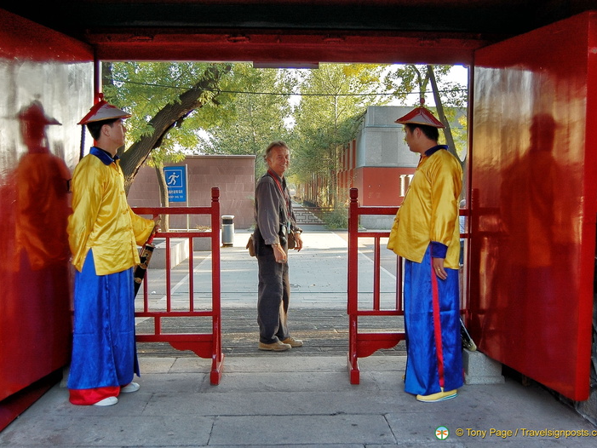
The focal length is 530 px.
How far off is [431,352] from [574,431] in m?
0.92

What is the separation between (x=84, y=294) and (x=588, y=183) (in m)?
3.02

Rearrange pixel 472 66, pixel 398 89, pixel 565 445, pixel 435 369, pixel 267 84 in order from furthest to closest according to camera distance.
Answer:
pixel 267 84 > pixel 398 89 > pixel 472 66 > pixel 435 369 > pixel 565 445

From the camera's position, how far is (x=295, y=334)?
537 centimetres

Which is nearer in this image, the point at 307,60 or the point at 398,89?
the point at 307,60

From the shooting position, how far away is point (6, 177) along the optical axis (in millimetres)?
2959

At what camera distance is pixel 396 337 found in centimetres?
398

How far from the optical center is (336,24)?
3.98 m

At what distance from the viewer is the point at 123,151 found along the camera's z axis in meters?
11.2

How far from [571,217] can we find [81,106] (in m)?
3.39

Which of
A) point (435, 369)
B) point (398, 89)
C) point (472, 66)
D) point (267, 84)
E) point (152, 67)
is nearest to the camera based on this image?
point (435, 369)

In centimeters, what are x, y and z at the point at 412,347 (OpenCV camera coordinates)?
(77, 84, 357)

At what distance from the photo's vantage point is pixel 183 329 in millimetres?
5534

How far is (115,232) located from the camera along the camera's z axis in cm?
340

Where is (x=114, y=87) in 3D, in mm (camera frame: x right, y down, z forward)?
(-3379, -2511, 9746)

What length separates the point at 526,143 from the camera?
339cm

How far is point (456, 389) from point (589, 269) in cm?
123

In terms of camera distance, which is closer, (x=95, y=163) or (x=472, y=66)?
(x=95, y=163)

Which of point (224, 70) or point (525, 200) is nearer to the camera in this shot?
point (525, 200)

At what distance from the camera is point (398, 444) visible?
2917mm

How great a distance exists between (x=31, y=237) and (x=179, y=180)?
1085 cm

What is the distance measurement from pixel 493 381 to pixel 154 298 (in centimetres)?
496

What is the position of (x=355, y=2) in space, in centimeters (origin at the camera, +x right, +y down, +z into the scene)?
(41, -160, 384)
